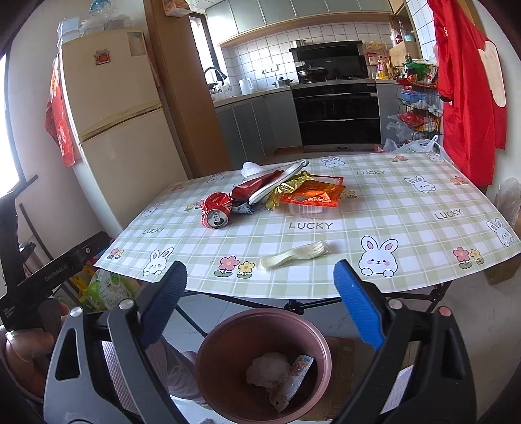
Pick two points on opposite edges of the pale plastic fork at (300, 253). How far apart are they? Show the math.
Real span: about 12.4 cm
Endpoints: (259, 264), (327, 247)
Apparent span = sqrt((327 - 259)^2 + (264 - 247)^2) = 70 px
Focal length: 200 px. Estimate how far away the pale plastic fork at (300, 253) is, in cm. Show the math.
Distance = focal length * real span / apparent span = 200 * 12.4 / 70 = 35.4 cm
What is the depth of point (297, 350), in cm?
43.8
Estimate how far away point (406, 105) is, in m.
1.110
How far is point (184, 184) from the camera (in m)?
0.853
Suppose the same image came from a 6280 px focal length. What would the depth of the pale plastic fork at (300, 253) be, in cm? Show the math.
Distance = focal length * real span / apparent span = 6280 * 12.4 / 70 = 1112.5 cm
